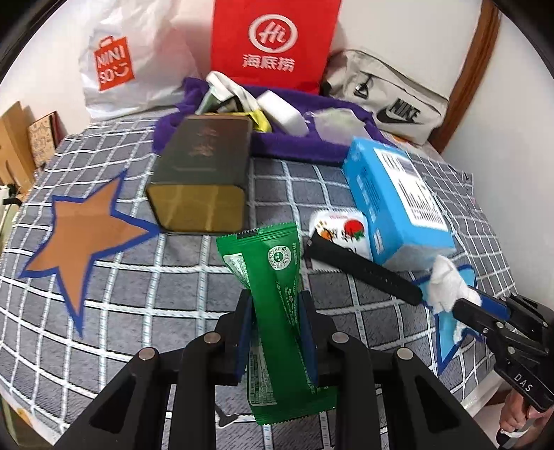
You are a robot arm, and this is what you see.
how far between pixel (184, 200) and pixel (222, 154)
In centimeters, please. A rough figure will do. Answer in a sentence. The distance from pixel (184, 200) to pixel (222, 154) is 5 cm.
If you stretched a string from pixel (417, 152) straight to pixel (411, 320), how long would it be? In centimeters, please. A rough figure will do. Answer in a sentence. The distance of pixel (417, 152) from pixel (411, 320) is about 43 cm.
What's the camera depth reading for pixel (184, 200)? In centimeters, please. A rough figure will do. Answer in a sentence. The camera is separated from pixel (184, 200) by 15 cm.
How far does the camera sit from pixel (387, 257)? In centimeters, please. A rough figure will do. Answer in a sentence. Pixel (387, 257) sits 18 cm from the camera.
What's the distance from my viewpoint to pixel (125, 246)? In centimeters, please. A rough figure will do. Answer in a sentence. Pixel (125, 246) has a depth from the camera of 16 cm.
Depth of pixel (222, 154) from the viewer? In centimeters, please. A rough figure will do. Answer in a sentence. The scene depth at pixel (222, 154) is 16 cm.
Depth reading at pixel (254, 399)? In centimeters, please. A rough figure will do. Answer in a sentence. Pixel (254, 399) is at a depth of 9 cm.
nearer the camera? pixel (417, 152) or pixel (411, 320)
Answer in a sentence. Of pixel (417, 152) and pixel (411, 320), the lower depth value goes to pixel (411, 320).
